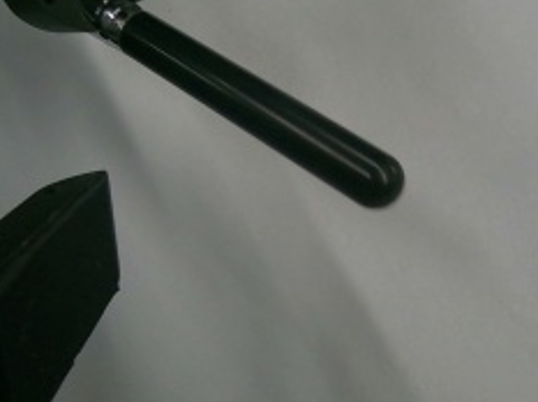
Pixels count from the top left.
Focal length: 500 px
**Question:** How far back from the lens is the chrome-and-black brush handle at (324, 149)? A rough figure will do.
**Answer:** 10 centimeters.

